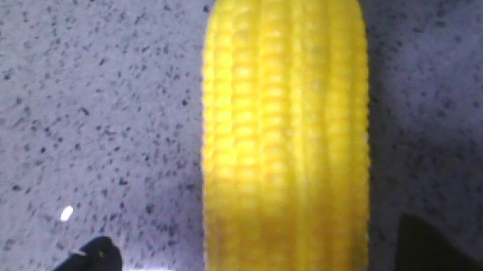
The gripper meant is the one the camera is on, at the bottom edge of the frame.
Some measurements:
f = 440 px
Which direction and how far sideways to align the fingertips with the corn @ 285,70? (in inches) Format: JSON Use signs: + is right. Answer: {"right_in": 0.2}
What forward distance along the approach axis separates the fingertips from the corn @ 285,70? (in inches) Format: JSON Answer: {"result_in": 0.7}
